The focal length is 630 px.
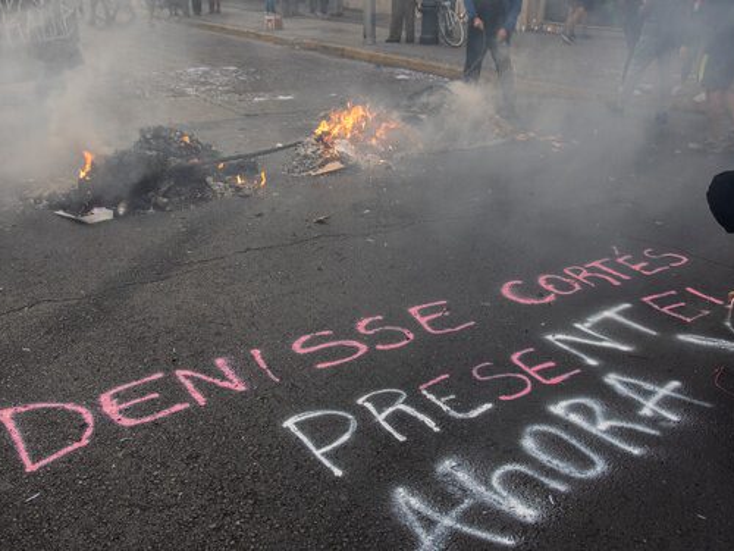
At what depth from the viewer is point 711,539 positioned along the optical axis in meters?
2.05

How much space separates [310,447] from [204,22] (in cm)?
1842

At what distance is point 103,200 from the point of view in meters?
4.80

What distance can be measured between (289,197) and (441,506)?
350 cm

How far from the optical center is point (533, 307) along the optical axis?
353cm

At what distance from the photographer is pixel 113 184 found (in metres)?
4.85

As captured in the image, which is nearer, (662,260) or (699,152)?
(662,260)

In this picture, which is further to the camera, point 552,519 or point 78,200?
point 78,200

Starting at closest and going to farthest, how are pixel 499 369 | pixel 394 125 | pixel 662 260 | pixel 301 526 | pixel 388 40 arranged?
pixel 301 526 < pixel 499 369 < pixel 662 260 < pixel 394 125 < pixel 388 40

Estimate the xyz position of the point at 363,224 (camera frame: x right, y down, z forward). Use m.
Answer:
(-0.02, -0.38, 4.73)

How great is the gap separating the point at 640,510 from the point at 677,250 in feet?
8.70

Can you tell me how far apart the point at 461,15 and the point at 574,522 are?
1297 cm

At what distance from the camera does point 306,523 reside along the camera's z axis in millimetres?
2111

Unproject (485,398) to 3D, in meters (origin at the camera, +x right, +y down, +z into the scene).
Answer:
(0.52, 0.54, 2.74)

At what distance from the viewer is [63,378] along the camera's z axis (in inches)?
112

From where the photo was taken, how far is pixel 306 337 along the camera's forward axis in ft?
10.5

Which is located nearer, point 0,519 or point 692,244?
point 0,519

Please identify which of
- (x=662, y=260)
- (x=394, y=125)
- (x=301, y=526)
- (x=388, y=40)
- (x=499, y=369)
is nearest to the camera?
(x=301, y=526)

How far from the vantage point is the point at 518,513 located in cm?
215

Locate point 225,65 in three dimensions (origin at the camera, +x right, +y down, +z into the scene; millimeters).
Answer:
(-2568, -3822, 11679)

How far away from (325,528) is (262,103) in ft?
24.3

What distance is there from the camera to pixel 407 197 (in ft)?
17.4

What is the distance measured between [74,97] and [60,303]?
15.8 feet
